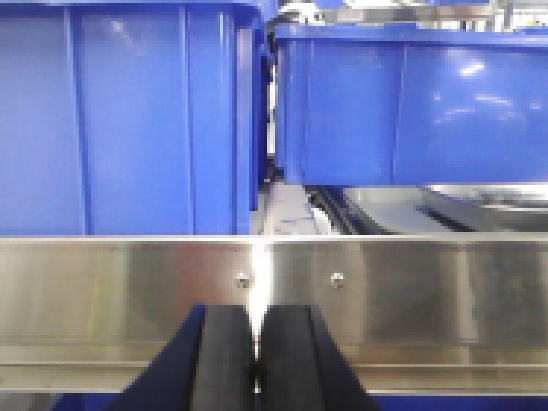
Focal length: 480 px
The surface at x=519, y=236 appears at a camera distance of 29 centimetres.
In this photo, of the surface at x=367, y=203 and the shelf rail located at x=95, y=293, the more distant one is the surface at x=367, y=203.
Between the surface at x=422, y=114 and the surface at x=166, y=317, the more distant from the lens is the surface at x=422, y=114.
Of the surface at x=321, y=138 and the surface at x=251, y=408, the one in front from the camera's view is the surface at x=251, y=408.
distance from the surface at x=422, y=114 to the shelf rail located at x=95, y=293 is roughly 41 centimetres
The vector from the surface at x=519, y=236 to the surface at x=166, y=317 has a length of 21 centimetres.
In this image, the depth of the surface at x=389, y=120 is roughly 54 centimetres.
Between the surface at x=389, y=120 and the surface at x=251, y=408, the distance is 50 centimetres.
